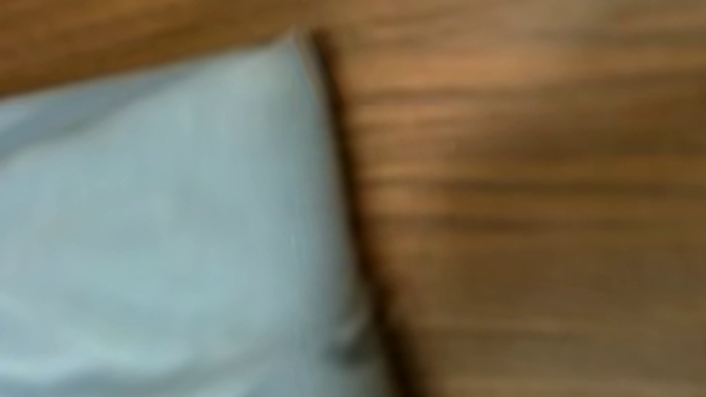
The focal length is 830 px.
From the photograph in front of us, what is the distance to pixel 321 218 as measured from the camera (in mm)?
211

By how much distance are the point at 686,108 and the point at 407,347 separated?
0.092m

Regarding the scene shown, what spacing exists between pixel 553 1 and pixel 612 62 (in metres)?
0.019

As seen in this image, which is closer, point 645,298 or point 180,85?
point 645,298

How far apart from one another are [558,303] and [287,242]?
0.229 ft

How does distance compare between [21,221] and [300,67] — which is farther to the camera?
[21,221]

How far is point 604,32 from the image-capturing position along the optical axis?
0.184 metres

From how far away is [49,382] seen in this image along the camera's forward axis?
0.252 meters

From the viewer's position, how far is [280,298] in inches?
8.55

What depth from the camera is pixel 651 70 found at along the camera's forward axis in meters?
0.182

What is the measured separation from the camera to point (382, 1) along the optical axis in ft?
0.660

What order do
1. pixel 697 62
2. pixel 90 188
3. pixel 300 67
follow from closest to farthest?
pixel 697 62 → pixel 300 67 → pixel 90 188

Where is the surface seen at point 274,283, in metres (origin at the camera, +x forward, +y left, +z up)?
(0.217, 0.019, -0.022)

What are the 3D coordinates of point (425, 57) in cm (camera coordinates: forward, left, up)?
(20.0, -1.8, 3.4)

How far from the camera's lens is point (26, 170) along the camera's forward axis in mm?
235

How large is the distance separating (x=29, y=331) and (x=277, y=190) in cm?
9.2

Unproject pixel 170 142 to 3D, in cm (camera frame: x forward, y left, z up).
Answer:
(21.7, 4.5, 1.4)

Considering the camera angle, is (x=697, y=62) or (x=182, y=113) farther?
(x=182, y=113)

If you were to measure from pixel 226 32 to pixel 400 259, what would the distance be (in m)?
0.073

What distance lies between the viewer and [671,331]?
0.630ft

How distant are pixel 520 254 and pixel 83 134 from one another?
11.8 cm

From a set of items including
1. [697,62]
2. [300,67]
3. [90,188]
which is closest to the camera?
[697,62]

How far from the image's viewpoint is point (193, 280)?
0.225 meters
